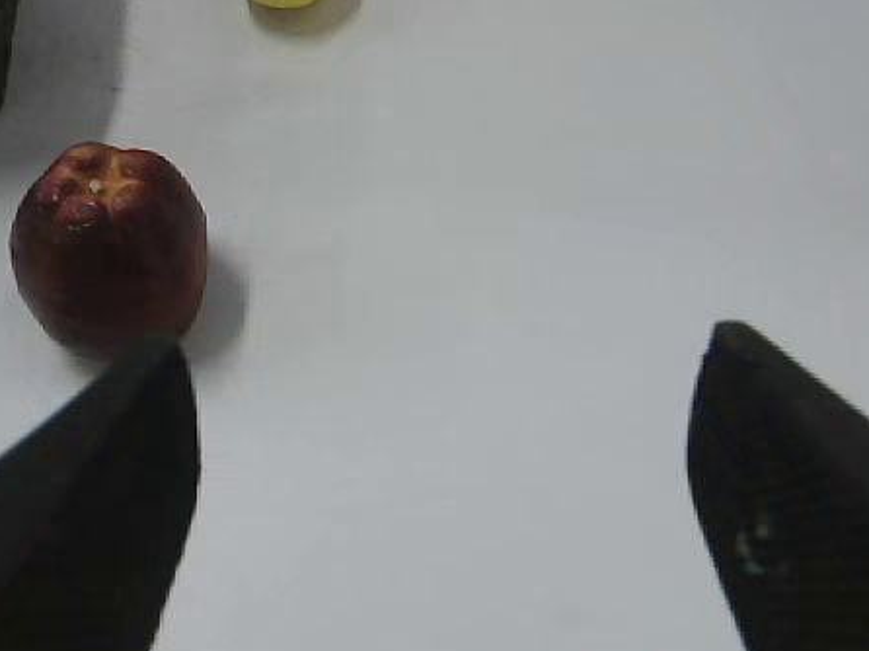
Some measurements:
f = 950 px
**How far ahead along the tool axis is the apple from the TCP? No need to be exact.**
About 19 cm, forward only.

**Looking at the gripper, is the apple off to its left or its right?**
I'm going with left.

